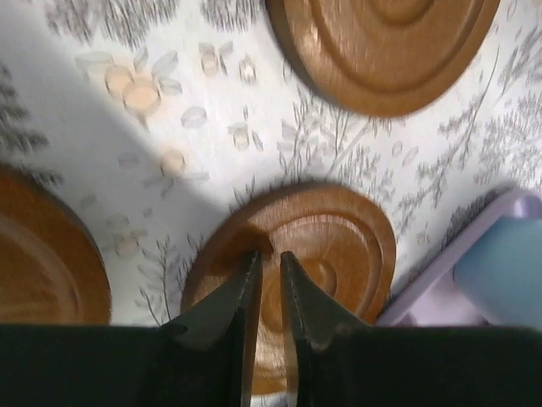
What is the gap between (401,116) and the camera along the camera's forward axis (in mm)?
157

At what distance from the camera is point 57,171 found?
113mm

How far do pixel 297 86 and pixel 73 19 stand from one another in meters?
0.07

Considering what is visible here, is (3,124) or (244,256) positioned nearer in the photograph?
(3,124)

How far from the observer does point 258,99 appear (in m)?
0.14

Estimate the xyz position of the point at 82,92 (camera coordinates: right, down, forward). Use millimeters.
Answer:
(-55, -32, 108)

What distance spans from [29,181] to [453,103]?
18.4cm

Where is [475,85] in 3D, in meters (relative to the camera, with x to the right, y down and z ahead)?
(0.104, -0.060, 0.188)

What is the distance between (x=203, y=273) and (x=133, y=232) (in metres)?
0.03

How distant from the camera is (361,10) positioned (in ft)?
0.42

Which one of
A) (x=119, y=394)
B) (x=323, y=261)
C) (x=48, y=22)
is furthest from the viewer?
(x=323, y=261)

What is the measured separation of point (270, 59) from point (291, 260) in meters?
0.07

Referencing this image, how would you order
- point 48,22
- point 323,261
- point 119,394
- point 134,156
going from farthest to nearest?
point 323,261, point 134,156, point 48,22, point 119,394

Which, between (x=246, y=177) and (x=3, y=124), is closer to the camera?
(x=3, y=124)

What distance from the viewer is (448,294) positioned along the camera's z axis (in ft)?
0.83

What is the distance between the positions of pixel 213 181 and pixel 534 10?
0.19 m

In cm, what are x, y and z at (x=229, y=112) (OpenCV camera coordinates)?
(-1.4, -3.2, 13.2)

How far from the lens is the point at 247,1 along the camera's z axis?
4.74 inches

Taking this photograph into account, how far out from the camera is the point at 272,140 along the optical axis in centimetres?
14.4

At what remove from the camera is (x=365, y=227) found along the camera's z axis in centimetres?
17.2

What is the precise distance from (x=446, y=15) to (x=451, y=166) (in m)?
0.08

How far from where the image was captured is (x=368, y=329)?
0.03m

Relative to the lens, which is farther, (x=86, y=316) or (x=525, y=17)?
(x=525, y=17)
